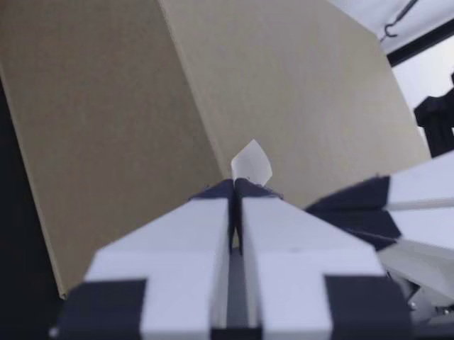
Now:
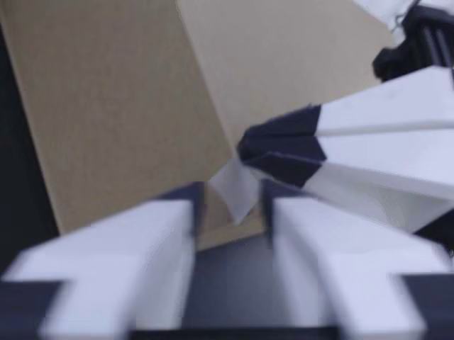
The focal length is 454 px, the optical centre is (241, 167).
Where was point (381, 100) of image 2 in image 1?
moved
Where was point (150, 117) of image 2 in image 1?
[136, 129]
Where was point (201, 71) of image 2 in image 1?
[187, 83]
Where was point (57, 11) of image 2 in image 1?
[45, 23]
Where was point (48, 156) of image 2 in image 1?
[35, 167]
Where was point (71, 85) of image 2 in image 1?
[58, 97]
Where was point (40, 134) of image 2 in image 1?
[28, 145]
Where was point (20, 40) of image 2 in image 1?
[8, 52]
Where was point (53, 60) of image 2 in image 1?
[41, 72]
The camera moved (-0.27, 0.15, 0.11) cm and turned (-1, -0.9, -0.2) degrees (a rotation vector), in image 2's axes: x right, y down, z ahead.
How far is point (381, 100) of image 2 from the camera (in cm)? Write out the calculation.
Match in image 1: it moved, so can't triangulate
Estimated depth ~ 14.3 cm
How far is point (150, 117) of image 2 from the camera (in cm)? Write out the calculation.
Match in image 1: (136, 129)
Lens distortion: small
With the camera's turn undone = (136, 129) rotated by (1, 0.9, 0.2) degrees = (143, 121)
Shift in x = 143 - 150 = -7 px, too small to triangulate
Estimated depth ~ 19.2 cm
